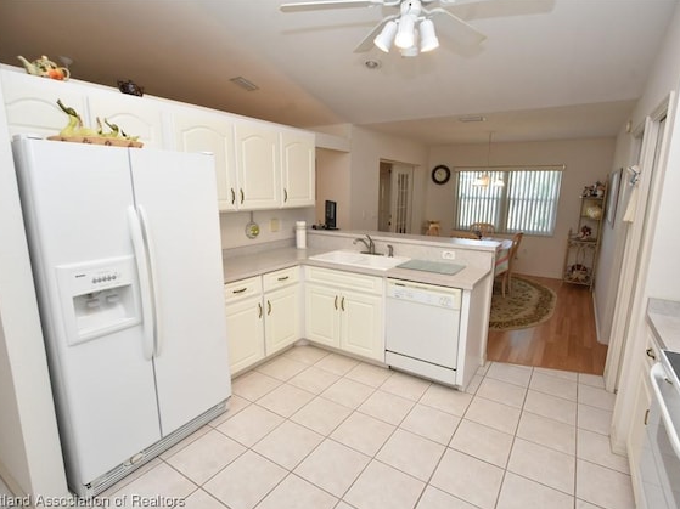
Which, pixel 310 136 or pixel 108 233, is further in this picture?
pixel 310 136

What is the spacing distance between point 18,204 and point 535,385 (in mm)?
3278

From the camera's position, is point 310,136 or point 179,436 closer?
point 179,436

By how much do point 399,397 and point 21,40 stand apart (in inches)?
152

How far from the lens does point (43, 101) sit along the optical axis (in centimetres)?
188

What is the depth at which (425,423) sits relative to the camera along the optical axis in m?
2.21

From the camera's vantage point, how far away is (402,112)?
3.78 m

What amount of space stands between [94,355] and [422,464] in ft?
5.75

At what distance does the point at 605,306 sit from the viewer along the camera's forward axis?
3.51 m

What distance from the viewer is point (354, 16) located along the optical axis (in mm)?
2383

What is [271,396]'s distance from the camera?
8.28ft

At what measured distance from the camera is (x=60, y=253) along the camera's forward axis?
148 cm

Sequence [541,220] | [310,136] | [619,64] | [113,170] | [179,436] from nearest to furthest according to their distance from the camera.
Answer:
[113,170]
[179,436]
[619,64]
[310,136]
[541,220]

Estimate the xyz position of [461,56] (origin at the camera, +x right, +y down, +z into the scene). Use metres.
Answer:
(0.96, -1.55, 2.67)

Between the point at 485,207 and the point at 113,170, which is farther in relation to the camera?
the point at 485,207

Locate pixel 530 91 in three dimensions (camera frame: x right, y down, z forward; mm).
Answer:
(1684, -1430, 2969)

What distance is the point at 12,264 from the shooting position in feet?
4.70

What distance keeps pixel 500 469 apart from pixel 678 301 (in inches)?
49.7

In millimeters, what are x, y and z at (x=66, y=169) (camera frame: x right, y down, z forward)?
(-1123, -350, 1466)

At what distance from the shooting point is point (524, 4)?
1.98 m

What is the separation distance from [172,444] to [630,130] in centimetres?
445

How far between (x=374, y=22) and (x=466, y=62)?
84 centimetres

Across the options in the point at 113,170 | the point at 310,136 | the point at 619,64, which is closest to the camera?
the point at 113,170
